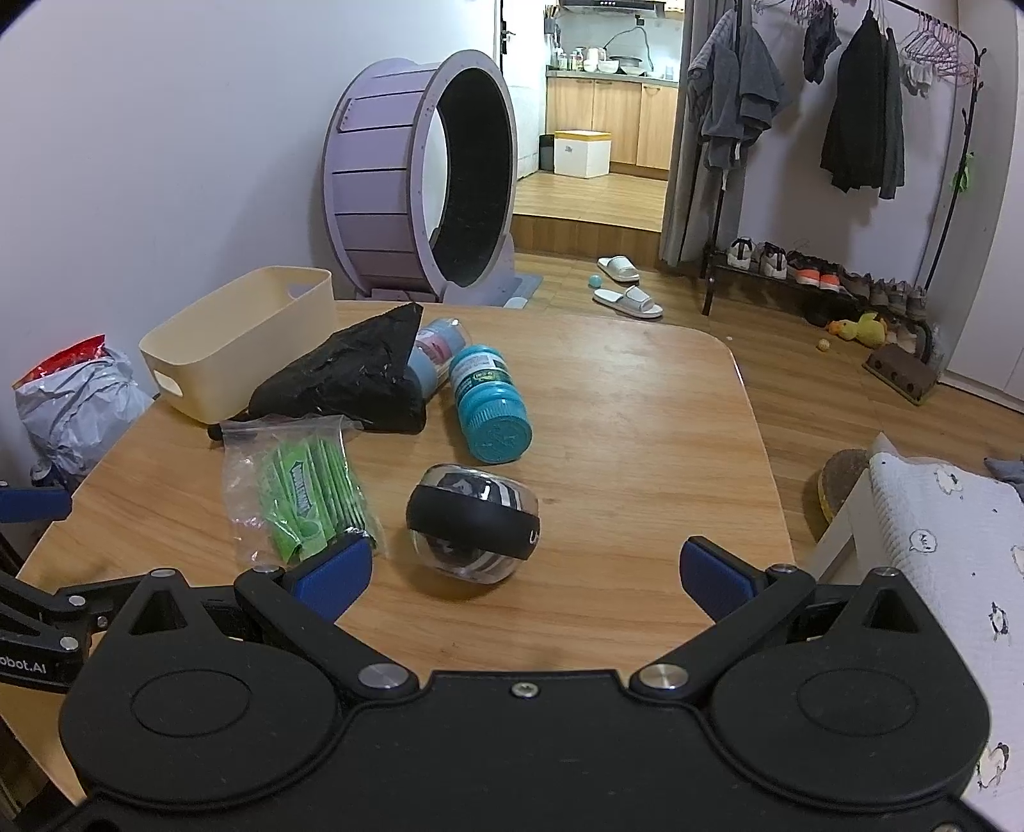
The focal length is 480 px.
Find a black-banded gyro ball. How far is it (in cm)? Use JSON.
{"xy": [474, 522], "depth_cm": 22.0}
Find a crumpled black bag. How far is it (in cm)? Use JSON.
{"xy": [346, 378], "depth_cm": 34.4}
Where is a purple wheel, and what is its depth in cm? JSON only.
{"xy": [416, 180], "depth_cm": 100.2}
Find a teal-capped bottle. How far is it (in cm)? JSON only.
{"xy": [490, 407], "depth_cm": 31.4}
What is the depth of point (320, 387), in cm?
34.5
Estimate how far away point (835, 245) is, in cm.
161.6
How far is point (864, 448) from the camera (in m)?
1.101
